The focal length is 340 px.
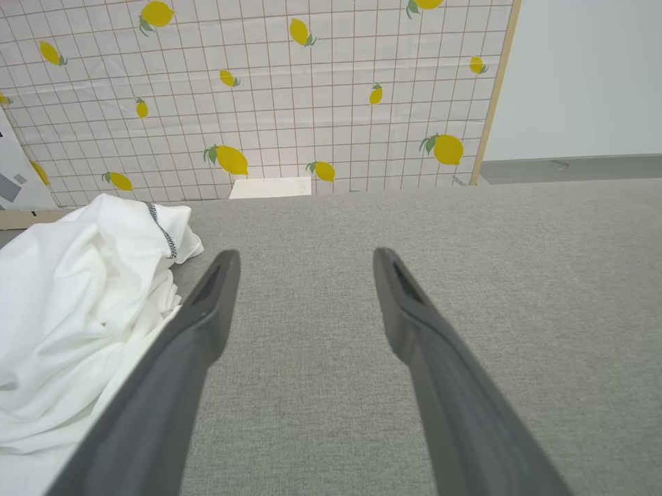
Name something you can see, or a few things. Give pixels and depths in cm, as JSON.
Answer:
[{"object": "garment", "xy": [61, 331], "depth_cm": 18.8}]

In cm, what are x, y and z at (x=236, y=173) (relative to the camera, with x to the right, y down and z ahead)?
(-26.6, -21.3, 92.3)

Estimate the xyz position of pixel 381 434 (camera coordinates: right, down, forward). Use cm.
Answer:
(3.0, 11.0, 20.6)

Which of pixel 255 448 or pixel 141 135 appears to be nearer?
pixel 255 448

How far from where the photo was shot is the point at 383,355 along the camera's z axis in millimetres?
244

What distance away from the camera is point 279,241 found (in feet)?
1.153

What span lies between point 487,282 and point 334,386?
0.161 meters

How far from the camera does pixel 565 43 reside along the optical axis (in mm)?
963

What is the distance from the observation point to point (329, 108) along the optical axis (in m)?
0.835

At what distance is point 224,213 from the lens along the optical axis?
40.4 cm

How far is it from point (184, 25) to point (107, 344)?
0.760 m

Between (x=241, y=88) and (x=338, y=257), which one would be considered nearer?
(x=338, y=257)

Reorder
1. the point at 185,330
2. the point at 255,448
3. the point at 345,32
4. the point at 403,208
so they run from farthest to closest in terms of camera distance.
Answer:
the point at 345,32 → the point at 403,208 → the point at 255,448 → the point at 185,330

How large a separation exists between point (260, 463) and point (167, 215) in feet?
0.677

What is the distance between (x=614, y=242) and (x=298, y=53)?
0.692 meters

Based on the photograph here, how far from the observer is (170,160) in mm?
880

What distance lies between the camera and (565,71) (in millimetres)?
1009

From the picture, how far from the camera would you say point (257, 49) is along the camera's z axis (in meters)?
0.737
